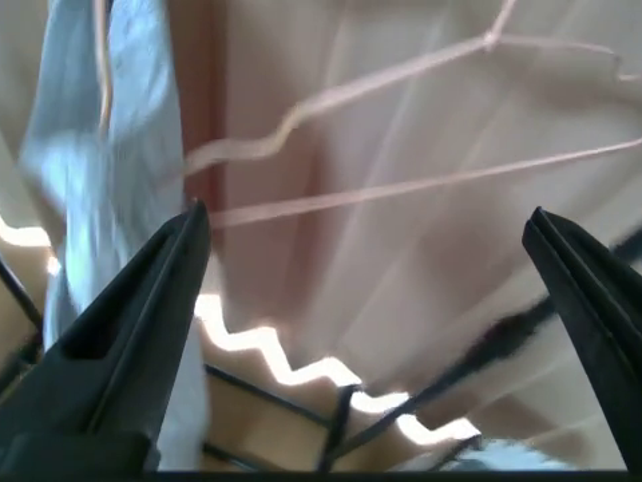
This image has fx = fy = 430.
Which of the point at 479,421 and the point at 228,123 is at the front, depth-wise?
the point at 228,123
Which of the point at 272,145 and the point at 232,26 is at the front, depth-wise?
the point at 232,26
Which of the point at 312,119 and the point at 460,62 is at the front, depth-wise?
the point at 460,62
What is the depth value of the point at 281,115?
0.583 m
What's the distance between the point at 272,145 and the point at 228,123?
0.070 m
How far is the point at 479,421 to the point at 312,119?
0.797 m
